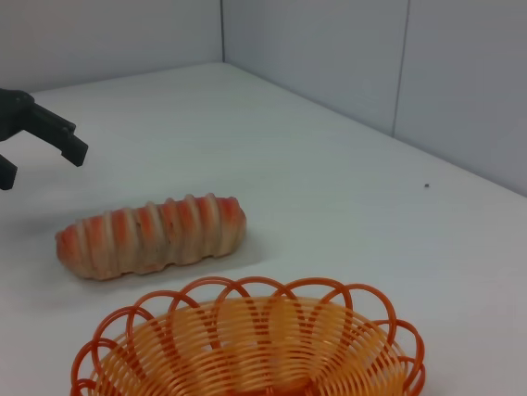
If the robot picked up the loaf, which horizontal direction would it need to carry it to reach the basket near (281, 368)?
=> right
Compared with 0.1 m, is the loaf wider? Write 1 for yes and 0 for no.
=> 0
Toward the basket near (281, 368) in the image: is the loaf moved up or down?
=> down
